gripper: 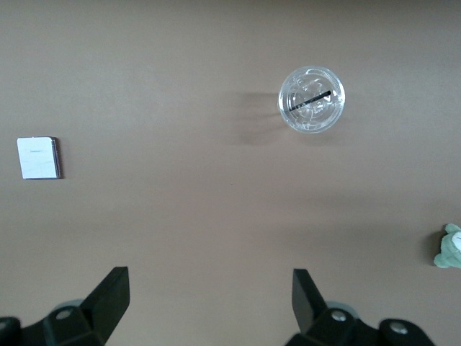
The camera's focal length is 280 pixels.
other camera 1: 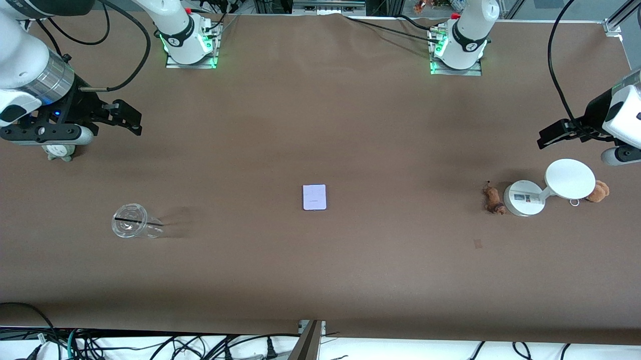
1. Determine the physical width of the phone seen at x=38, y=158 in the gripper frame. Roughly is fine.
8cm
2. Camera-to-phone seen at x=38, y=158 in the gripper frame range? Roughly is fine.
56cm
